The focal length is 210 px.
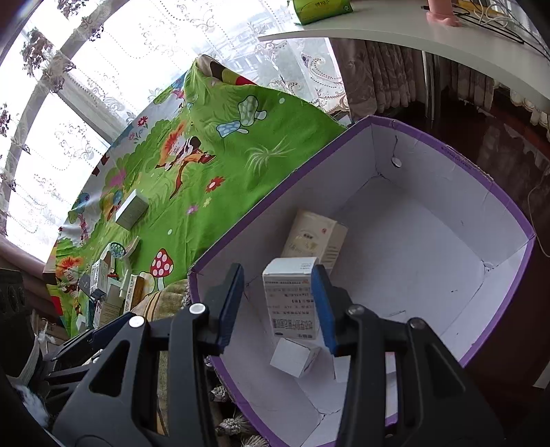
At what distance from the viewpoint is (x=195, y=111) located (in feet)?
1.30

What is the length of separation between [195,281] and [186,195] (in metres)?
0.16

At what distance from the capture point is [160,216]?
0.35 meters

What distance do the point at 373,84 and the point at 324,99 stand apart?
0.25 meters

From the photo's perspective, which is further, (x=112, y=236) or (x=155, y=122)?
(x=155, y=122)

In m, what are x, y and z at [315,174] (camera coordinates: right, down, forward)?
(0.043, -0.045, 0.243)

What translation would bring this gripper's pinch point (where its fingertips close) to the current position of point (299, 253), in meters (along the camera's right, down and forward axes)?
(0.023, 0.011, 0.118)

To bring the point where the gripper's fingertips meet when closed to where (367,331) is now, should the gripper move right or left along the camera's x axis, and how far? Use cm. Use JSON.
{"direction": "right", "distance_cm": 3.0}

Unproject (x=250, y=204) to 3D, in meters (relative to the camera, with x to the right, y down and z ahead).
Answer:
(-0.033, -0.010, 0.246)

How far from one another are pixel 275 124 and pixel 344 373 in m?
0.34

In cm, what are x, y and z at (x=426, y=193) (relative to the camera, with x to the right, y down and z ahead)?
(19.7, -2.7, 23.2)

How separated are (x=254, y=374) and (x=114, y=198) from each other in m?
0.67

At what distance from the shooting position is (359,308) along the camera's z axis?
75mm

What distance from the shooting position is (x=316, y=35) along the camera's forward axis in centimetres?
28.7

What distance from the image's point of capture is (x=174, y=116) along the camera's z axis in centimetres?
51.4

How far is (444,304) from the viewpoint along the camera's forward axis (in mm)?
180

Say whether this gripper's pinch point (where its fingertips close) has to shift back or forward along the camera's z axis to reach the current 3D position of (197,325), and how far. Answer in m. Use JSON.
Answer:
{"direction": "back", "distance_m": 0.061}

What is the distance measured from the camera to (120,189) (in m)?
0.54

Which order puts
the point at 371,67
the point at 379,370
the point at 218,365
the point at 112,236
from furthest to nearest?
the point at 371,67, the point at 112,236, the point at 218,365, the point at 379,370

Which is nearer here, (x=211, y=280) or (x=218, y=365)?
(x=218, y=365)

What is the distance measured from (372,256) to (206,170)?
0.29 m

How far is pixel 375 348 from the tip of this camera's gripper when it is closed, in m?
0.08

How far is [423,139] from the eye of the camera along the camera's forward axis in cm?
18.2

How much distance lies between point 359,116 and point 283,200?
0.90 metres

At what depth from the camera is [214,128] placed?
1.117 ft

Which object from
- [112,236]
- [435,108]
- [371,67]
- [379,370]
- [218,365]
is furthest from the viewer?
[371,67]

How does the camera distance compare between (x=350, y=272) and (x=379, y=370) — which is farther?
(x=350, y=272)
